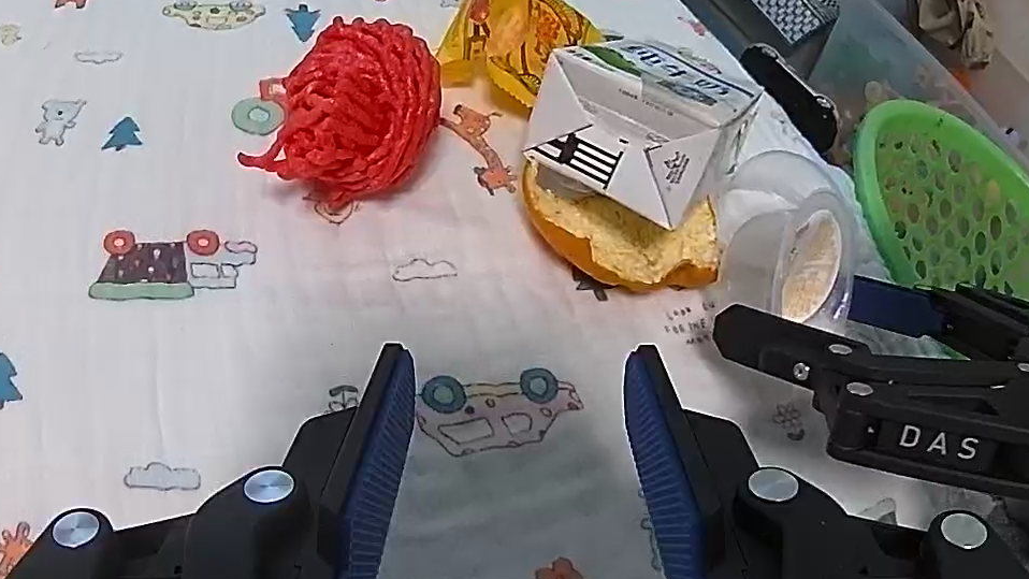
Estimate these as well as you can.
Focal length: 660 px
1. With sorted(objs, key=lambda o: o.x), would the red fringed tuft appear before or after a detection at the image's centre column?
before
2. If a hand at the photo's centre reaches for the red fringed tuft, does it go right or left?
left
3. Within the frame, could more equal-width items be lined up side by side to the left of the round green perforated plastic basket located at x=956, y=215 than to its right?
yes
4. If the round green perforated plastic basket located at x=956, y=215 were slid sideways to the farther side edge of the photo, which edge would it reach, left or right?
left
